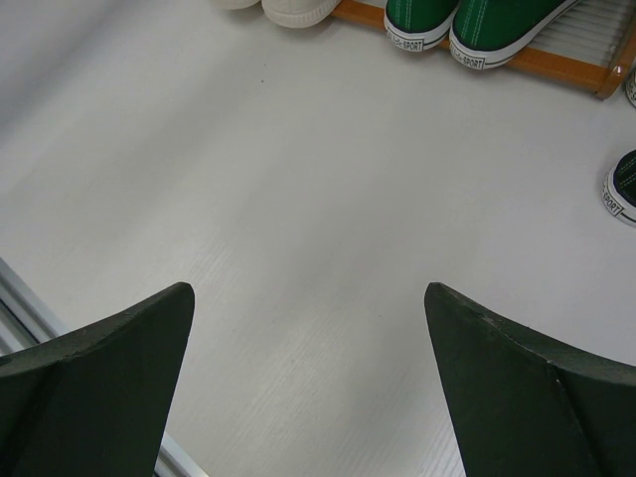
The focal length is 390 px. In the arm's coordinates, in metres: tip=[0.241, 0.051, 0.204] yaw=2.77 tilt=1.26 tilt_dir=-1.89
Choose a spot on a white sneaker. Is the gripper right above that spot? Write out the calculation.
White sneaker: at (301, 19)
Where the gripper would land: (348, 350)
Gap right in the image ≈ -0.035 m
Gap up in the image ≈ 0.337 m
Image right, in the arm's axes = (cos(yaw), sin(yaw)) = (cos(2.77), sin(2.77)) = (-0.932, 0.363)
Image up, in the arm's axes = (-sin(yaw), cos(yaw)) = (-0.363, -0.932)
Move = gap right × image right + gap up × image up = -0.035 × (-0.932, 0.363) + 0.337 × (-0.363, -0.932) = (-0.090, -0.327) m
New position = tip + move = (0.241, 0.051) + (-0.090, -0.327) = (0.151, -0.276) m
Length of the move = √((-0.090)² + (-0.327)²) = 0.339 m
Lined up (within 0.02 m)? 0.339 ≥ 0.02, so no
